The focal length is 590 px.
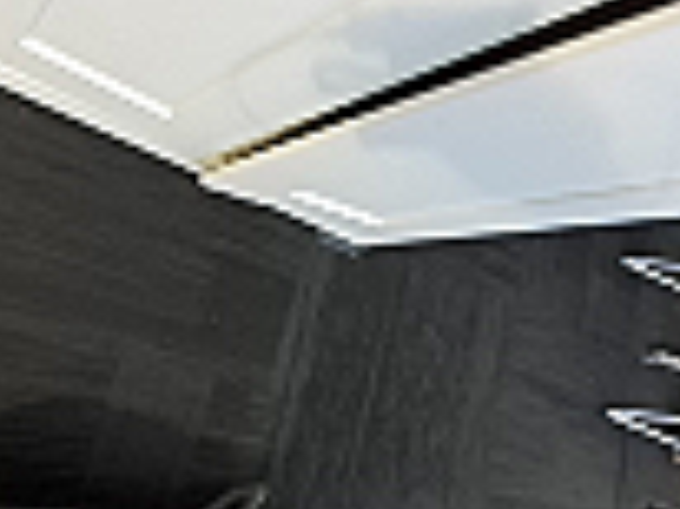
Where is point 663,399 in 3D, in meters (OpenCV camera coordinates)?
(1.138, 0.511, 2.057)

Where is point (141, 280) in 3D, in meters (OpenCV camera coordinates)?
(-0.320, 0.043, 0.958)

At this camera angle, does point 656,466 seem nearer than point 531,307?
No

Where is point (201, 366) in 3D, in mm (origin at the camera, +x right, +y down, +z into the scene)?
(-237, 193, 1013)

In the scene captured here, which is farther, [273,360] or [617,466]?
[617,466]

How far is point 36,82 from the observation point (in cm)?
82.8

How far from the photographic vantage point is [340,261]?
1209 mm

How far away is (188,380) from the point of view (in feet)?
3.266

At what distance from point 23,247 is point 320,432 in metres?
0.630

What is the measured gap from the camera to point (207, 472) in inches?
39.67

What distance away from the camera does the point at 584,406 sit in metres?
1.740

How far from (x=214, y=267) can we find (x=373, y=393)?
0.447 meters

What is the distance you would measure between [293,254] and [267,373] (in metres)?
0.230

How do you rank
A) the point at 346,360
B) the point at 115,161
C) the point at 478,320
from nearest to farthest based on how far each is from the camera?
the point at 115,161 → the point at 346,360 → the point at 478,320

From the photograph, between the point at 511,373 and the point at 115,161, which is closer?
the point at 115,161

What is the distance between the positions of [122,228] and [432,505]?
3.001 feet

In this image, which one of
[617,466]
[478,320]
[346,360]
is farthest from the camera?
[617,466]

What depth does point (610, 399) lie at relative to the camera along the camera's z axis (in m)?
1.834

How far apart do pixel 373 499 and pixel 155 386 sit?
54.5 centimetres

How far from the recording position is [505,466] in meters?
1.501

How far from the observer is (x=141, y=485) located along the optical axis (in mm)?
937

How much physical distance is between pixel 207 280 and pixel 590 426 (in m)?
1.306

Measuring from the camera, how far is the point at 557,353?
167.2cm
